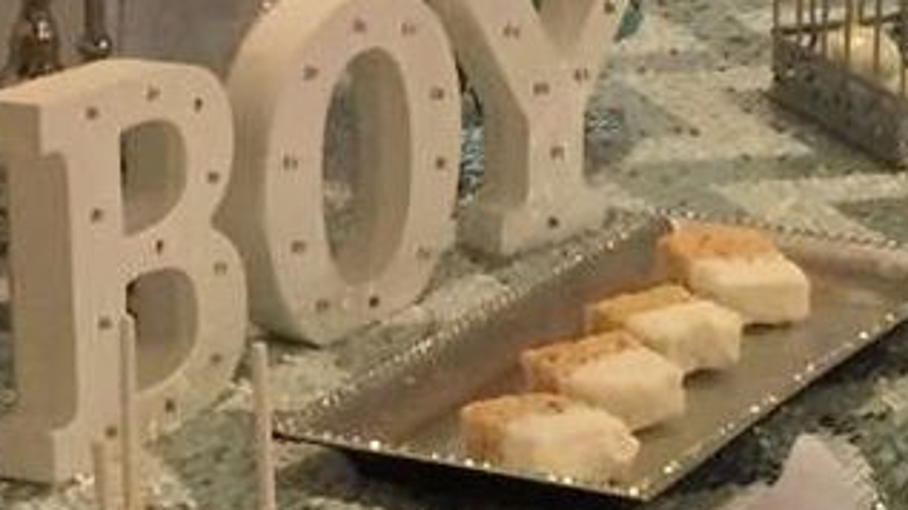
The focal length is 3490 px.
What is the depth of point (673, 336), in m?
1.210
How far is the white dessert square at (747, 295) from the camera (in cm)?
125.0
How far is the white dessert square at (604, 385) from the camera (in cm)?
117.3
